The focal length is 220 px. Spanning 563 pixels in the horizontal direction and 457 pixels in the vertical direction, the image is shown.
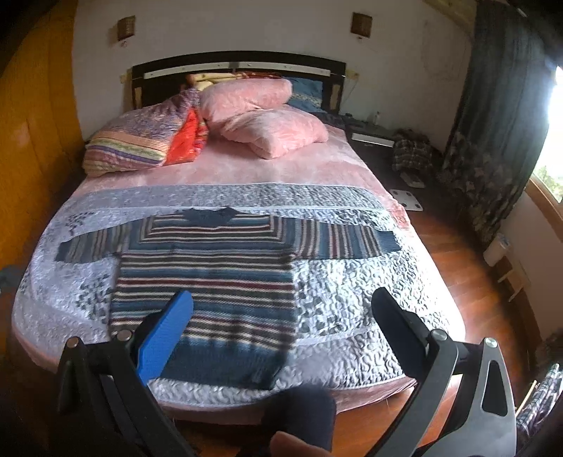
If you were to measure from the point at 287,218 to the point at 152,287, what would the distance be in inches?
19.99

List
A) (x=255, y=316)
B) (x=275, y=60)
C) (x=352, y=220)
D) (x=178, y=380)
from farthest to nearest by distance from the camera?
(x=275, y=60) → (x=352, y=220) → (x=255, y=316) → (x=178, y=380)

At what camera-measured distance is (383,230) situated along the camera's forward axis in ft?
2.639

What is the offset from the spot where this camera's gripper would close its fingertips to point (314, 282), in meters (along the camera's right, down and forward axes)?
(0.083, 0.101, 0.479)

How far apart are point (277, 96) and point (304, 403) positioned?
1437mm

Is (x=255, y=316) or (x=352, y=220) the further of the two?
(x=352, y=220)

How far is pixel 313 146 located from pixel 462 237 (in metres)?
1.831

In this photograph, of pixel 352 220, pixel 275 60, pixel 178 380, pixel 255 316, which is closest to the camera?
pixel 178 380

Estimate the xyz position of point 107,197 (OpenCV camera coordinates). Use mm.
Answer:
(-830, -172, 743)

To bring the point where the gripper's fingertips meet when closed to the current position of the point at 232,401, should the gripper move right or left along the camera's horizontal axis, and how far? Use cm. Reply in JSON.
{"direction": "left", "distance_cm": 11.6}

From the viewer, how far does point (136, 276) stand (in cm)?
52.4

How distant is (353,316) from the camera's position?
21.41 inches

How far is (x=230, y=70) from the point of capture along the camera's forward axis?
142.5 centimetres

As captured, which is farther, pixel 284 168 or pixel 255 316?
pixel 284 168

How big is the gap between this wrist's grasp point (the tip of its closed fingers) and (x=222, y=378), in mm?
414

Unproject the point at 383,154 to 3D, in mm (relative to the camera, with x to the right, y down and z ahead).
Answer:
(971, -792, 1882)

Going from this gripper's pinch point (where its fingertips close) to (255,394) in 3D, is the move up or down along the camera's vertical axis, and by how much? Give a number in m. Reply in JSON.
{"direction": "down", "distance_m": 0.318}

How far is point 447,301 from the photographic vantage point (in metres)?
0.597

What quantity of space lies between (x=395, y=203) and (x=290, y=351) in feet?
2.844

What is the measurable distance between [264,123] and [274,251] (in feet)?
2.289

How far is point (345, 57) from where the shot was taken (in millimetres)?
1407

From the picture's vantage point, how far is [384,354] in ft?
1.529

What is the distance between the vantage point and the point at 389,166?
198.7 cm

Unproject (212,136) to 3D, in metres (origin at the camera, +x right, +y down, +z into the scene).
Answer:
(-0.437, -0.588, 1.140)

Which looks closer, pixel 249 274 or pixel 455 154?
pixel 249 274

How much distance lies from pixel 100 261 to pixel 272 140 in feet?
2.973

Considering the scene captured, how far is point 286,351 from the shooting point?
1.506ft
